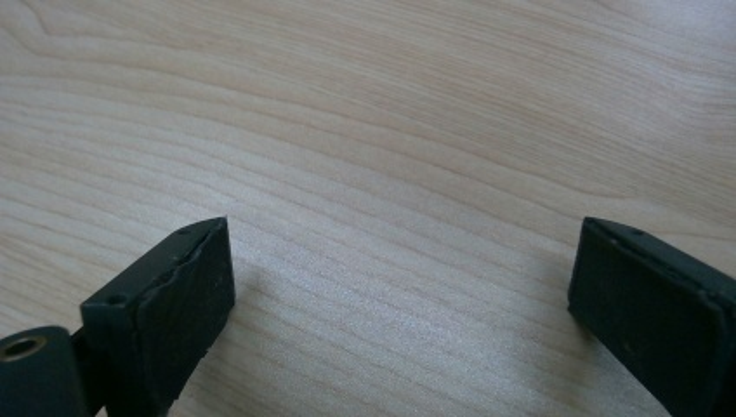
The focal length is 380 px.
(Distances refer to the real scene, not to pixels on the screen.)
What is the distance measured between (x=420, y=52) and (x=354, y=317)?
0.330 feet

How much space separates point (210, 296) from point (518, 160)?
0.10 metres

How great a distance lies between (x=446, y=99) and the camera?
0.13 metres

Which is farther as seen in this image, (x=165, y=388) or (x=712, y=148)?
(x=712, y=148)

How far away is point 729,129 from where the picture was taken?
0.401 feet

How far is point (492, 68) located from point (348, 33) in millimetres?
57

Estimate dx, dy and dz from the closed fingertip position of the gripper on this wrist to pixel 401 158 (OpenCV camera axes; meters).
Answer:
(0.002, -0.022, 0.007)

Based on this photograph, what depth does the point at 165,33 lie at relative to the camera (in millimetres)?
151

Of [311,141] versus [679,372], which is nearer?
[679,372]

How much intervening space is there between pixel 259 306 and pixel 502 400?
63 mm

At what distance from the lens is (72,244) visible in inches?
4.26

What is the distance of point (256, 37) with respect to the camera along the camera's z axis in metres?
0.15

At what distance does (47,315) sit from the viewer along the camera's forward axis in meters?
0.10

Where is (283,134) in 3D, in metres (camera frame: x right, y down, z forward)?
(-0.028, -0.024, 0.125)

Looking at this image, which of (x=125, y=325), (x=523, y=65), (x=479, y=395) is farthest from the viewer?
(x=523, y=65)

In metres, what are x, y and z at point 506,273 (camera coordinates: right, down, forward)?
(0.037, 0.018, 0.101)

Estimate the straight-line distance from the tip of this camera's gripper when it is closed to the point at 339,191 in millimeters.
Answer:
21

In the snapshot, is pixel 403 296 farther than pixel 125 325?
Yes

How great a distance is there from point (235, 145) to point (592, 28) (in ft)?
0.47

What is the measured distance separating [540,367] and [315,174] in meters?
0.08

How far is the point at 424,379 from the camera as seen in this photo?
8.9cm

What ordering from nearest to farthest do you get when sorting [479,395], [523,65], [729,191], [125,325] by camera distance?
[125,325]
[479,395]
[729,191]
[523,65]

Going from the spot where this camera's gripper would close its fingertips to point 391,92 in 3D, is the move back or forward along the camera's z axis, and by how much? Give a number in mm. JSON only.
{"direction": "forward", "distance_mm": 21}

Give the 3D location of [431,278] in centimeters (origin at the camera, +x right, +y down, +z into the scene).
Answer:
(1.7, 1.9, 10.1)

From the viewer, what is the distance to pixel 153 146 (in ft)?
0.41

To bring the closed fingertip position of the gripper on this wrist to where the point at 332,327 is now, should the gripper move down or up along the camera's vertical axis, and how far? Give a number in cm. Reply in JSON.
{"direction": "down", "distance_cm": 2.4}

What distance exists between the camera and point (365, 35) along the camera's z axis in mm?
148
